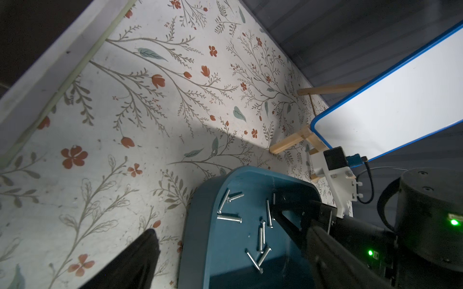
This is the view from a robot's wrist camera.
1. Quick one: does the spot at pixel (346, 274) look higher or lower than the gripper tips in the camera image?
In the camera image, the spot at pixel (346, 274) appears lower than the gripper tips.
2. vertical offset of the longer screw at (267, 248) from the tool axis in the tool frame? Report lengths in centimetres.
It's 16.3 cm down.
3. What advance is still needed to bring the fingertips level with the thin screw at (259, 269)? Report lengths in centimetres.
7.1 cm.
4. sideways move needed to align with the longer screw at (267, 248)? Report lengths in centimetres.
5.8 cm to the right, more or less.
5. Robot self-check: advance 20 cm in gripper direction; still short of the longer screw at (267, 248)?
No
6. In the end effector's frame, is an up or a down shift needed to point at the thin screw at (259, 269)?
Move the gripper down.
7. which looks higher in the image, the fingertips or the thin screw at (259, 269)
The fingertips are higher in the image.
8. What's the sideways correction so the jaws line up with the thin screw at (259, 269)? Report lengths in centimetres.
About 4.2 cm to the right.
